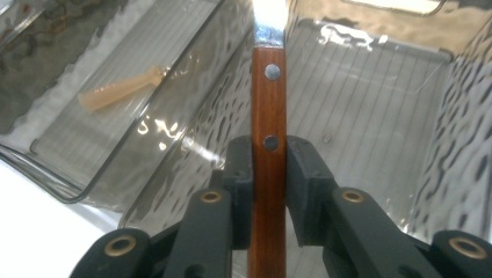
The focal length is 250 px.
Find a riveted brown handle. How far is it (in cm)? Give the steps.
Position in the image: (268, 168)
Edges: (252, 138), (285, 139)
Size in the image = √((285 − 252)² + (139 − 138)²) = 33 px
True size ≈ 1.1 cm
Distance from the camera = focal length × true size ÷ size in the image = 250 × 1.1 ÷ 33 = 8.3 cm
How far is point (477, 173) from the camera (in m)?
0.13
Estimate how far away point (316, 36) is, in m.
0.26
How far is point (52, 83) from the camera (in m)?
0.25
